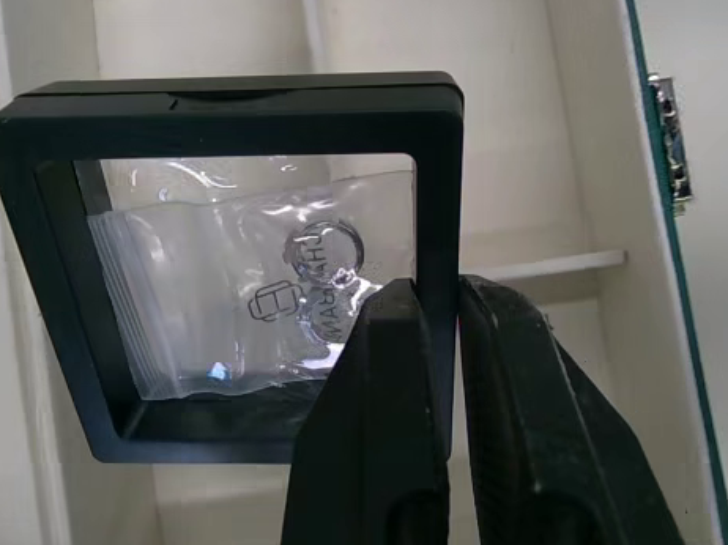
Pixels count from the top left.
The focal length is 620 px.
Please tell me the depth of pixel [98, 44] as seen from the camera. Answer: The distance from the camera to pixel [98, 44] is 21.4 cm.
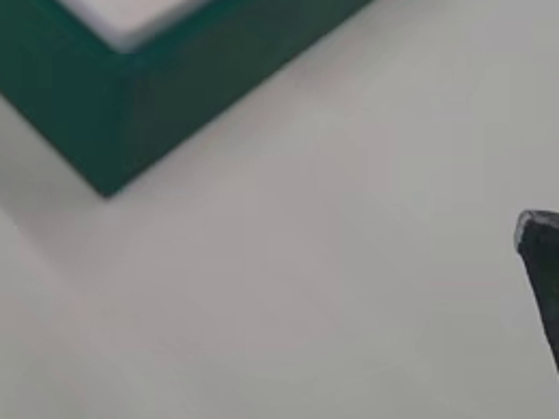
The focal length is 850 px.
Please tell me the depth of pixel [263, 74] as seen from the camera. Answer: The distance from the camera to pixel [263, 74] is 25.9 cm.
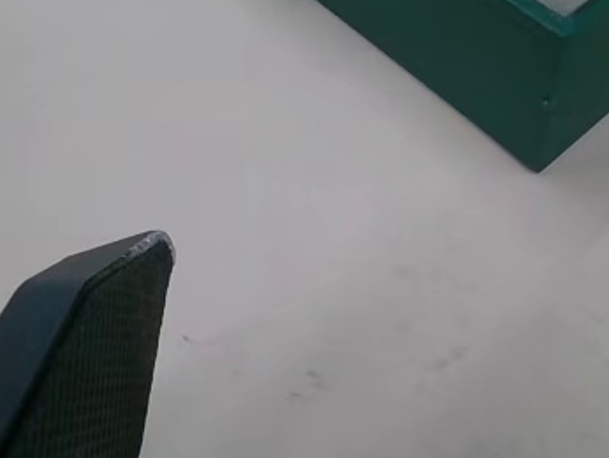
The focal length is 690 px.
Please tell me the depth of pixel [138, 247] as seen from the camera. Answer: The distance from the camera to pixel [138, 247] is 9.4 cm.
